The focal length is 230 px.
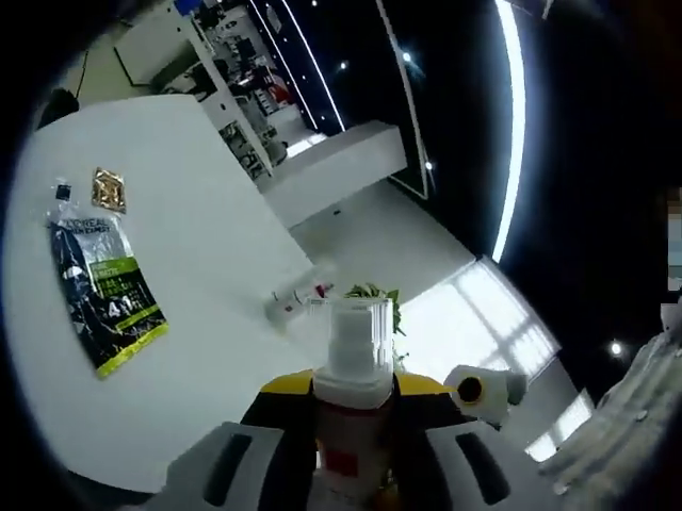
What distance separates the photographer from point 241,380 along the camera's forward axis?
0.807 ft

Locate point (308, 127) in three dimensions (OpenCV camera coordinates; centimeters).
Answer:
(-115.0, -380.4, 512.8)

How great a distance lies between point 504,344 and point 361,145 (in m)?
3.066

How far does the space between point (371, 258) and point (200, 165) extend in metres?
2.758

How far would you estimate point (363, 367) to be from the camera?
0.087 meters

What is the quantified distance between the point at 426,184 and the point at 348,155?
120.8 centimetres

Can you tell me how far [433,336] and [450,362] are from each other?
14.57 inches

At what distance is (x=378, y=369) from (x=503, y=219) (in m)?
2.306

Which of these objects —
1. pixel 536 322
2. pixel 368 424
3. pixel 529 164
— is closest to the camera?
pixel 368 424

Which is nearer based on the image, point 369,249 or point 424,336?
point 424,336

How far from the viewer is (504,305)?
231.6cm

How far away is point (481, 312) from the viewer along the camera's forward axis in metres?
2.375

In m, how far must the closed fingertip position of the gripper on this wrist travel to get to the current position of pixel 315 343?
0.552

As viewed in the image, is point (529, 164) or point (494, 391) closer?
point (494, 391)

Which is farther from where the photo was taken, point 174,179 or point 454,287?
point 454,287

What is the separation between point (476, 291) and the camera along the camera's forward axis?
8.288 ft

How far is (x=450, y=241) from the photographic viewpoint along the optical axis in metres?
2.958

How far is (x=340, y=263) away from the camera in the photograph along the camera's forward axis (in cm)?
319.6

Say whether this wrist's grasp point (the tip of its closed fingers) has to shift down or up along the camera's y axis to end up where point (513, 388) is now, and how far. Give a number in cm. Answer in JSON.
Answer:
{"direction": "down", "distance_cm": 6.3}

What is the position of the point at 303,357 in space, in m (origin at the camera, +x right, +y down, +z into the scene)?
(-0.112, 0.208, 0.491)

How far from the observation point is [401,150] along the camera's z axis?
114.07 inches

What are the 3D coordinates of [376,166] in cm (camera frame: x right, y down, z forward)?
(36.0, -144.2, 294.8)

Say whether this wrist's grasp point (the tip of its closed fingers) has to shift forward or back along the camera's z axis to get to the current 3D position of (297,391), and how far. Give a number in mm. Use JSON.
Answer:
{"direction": "back", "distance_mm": 38}

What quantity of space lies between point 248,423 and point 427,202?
3771mm

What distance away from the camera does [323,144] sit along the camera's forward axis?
2873 mm

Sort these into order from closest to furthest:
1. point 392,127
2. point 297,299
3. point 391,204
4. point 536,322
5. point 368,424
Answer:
point 368,424
point 297,299
point 536,322
point 392,127
point 391,204

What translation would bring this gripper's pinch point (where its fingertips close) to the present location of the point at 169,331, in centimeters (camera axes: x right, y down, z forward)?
(-18.8, 1.6, 4.9)
